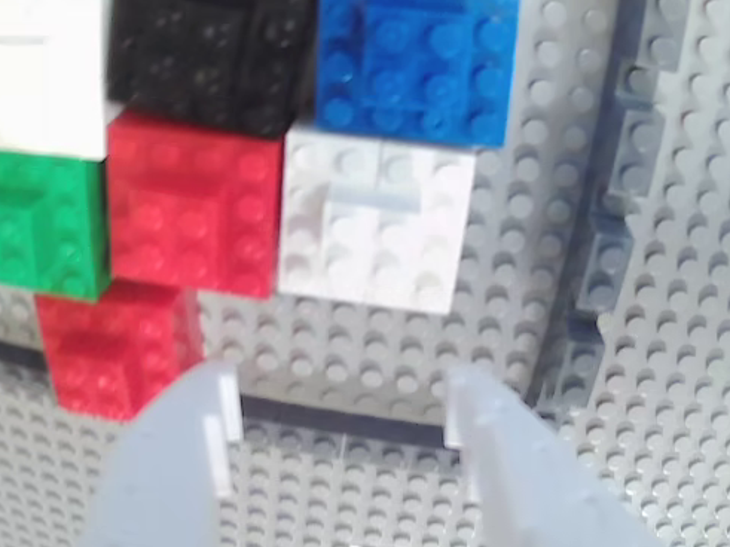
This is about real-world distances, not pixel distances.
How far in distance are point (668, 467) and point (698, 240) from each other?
6.6 cm

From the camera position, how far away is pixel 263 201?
0.143 m

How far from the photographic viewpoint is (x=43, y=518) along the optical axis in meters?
0.232

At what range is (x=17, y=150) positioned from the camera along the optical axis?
143 millimetres

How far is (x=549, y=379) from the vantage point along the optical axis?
0.167 metres

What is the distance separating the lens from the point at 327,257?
0.139 m

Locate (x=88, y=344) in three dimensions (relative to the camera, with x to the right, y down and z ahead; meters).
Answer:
(-0.057, 0.015, 0.158)

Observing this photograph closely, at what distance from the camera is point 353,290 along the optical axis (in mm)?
143

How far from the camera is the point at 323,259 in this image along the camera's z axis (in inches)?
5.54

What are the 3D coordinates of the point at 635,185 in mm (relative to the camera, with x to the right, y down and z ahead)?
(48, -15, 136)

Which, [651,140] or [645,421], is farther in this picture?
[645,421]

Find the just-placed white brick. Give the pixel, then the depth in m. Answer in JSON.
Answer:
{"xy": [378, 226], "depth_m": 0.135}

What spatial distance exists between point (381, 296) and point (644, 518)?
0.380 ft

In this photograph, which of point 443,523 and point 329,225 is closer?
point 329,225

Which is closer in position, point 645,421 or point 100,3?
point 100,3

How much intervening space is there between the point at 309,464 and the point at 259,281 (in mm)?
72

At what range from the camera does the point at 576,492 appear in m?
0.085
